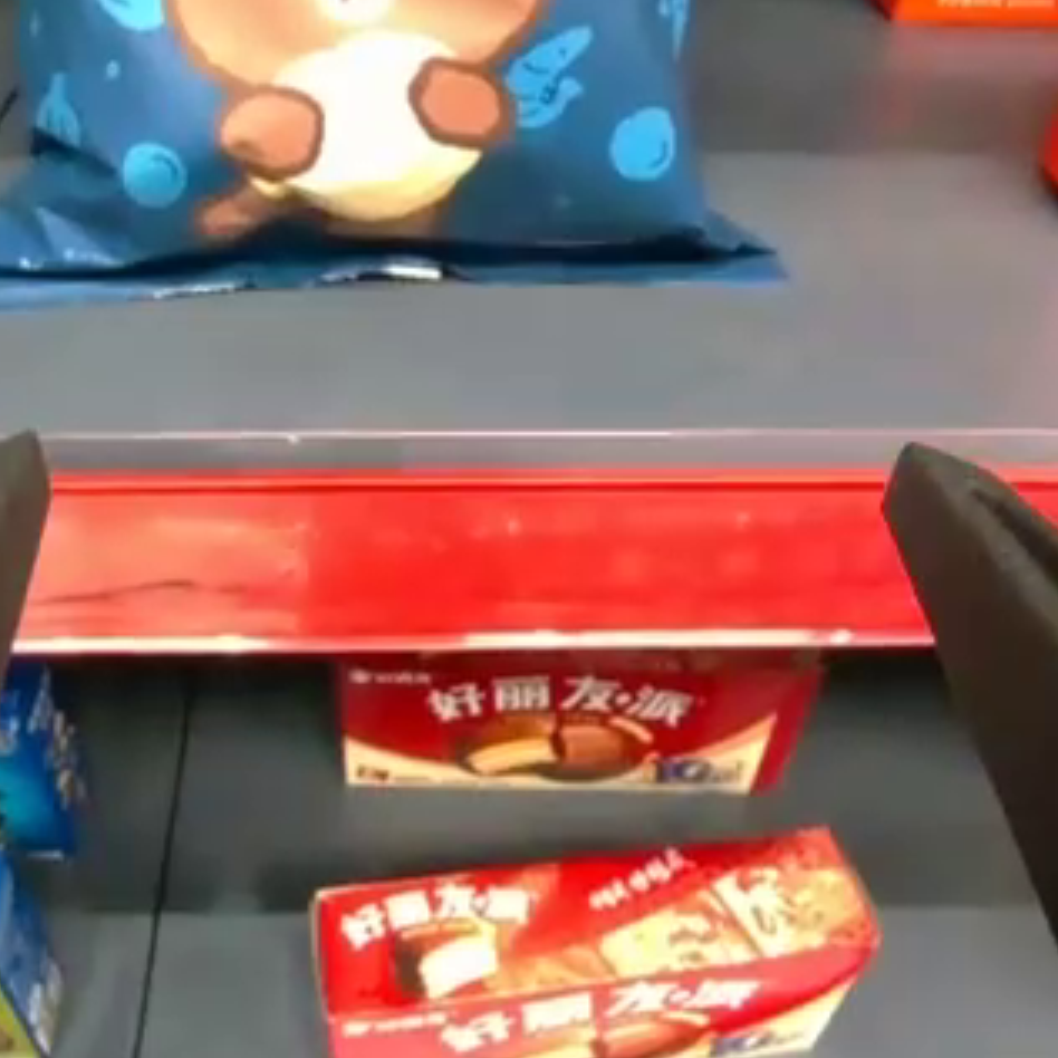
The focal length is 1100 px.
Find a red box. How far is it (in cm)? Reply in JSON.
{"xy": [570, 972], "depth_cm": 46.8}
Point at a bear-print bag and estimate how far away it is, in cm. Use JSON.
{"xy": [353, 88], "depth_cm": 24.7}
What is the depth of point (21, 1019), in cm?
48.4
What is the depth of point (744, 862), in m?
0.503
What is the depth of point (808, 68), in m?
0.398
